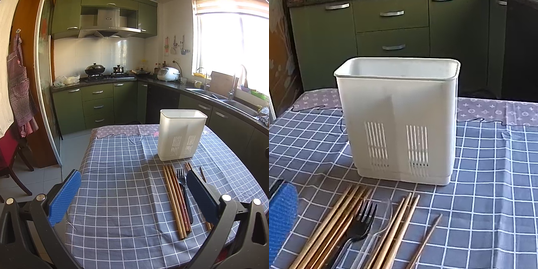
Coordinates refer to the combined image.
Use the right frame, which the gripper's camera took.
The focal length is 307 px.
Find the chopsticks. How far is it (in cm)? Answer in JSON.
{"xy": [322, 249], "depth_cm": 30.0}
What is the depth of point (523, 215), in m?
0.34
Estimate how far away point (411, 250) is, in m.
0.30
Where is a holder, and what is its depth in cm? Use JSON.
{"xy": [401, 115], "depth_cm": 35.1}
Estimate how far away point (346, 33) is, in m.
1.84
